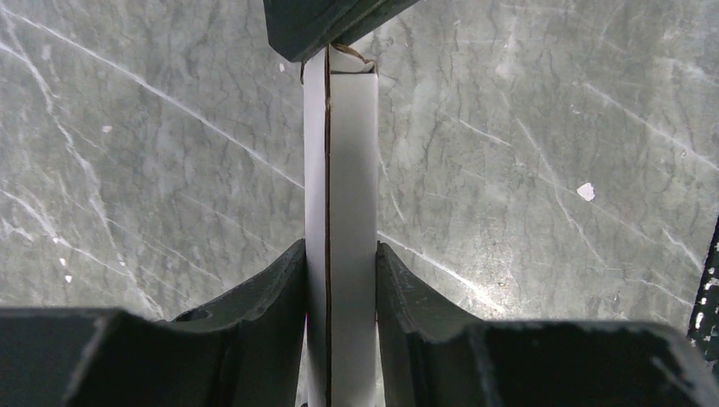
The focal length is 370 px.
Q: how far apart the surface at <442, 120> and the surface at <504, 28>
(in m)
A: ~0.059 metres
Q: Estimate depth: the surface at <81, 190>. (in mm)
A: Looks like 214 millimetres.
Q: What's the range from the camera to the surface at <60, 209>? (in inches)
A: 8.5 inches from the camera.
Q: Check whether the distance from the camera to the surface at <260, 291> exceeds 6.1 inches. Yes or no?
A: no
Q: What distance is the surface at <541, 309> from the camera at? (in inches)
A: Somewhere near 8.2 inches.
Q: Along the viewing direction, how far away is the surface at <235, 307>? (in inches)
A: Its depth is about 3.2 inches.
